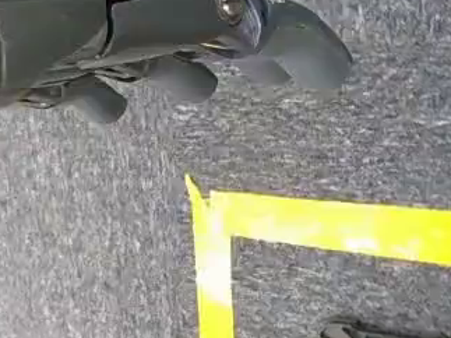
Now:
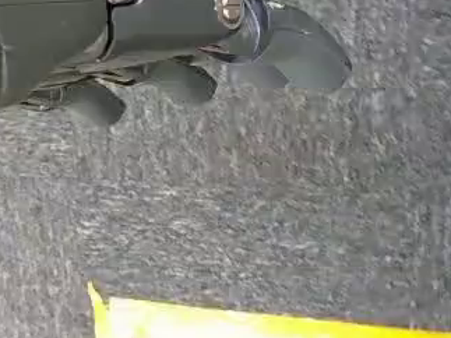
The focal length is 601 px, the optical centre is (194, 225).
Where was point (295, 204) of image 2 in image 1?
[436, 70]
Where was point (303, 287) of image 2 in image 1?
[442, 172]
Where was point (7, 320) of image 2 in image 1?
[99, 218]
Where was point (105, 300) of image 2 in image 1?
[204, 194]
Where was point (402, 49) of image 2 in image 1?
out of view
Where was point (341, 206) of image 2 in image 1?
out of view
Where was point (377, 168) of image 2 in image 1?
out of view
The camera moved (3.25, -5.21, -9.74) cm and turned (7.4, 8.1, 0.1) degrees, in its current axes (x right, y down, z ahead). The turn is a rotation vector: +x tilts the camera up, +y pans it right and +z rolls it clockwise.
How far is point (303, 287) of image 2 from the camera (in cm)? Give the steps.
In image 1: (442, 172)
Lens distortion: small
Without the rotation = (442, 172) rotated by (-7.4, -8.1, -0.1) degrees = (347, 250)
Parallax in x = 347 − 303 = 44 px
Pixels from centre = 347 − 194 = 153 px
Depth = (focal length × move right − pixels from centre × move ahead) ÷ parallax = (601 × 3.25 − 153 × (-9.74)) ÷ 44 = (1953.25 − (-1490.22)) ÷ 44 = 3443.47 ÷ 44 = 78.3 cm
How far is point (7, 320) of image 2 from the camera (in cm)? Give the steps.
In image 1: (99, 218)
Lens distortion: small
Without the rotation = (99, 218) rotated by (-7.4, -8.1, -0.1) degrees = (8, 297)
Parallax in y = 297 − 320 = -23 px
Pixels from centre = 297 − 225 = 72 px
Depth = (focal length × move down − pixels from centre × move ahead) ÷ parallax = (601 × (-5.21) − 72 × (-9.74)) ÷ (-23) = (-3131.21 − (-701.28)) ÷ (-23) = -2429.93 ÷ (-23) = 105.6 cm
